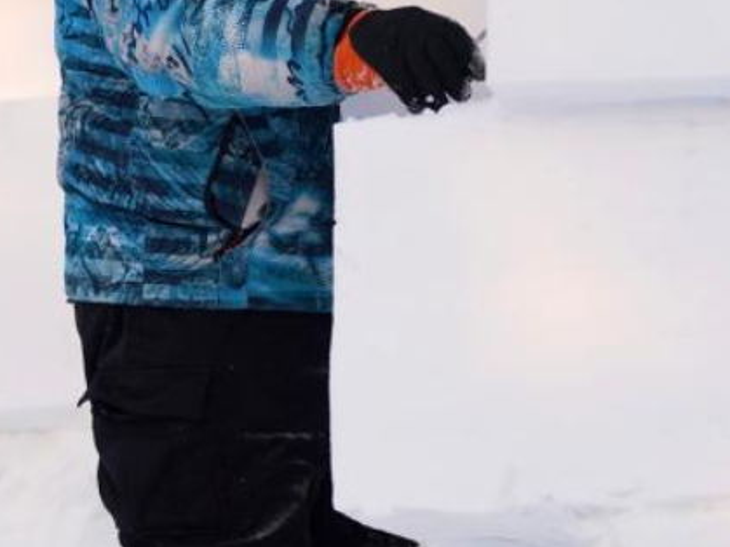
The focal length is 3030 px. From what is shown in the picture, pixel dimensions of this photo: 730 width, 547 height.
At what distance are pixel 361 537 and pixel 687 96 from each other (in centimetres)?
91

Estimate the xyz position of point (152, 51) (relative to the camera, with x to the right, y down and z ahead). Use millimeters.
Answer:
(-218, -229, 3113)

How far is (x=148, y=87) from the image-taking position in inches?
126

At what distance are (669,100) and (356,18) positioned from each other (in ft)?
1.04

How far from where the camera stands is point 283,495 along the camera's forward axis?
11.3ft

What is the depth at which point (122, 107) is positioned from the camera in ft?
11.3

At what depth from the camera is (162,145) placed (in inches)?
134

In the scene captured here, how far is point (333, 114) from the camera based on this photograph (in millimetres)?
3548

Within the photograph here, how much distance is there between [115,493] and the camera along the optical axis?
11.5 ft

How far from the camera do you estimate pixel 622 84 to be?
2.92 metres

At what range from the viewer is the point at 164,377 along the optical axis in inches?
135

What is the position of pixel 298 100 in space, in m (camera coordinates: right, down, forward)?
(-0.07, -0.17, 3.06)

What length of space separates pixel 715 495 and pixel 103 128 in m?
0.89

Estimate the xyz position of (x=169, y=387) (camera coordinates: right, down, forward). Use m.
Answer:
(-0.22, 0.13, 3.43)

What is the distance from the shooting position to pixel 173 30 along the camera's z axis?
3.08 metres
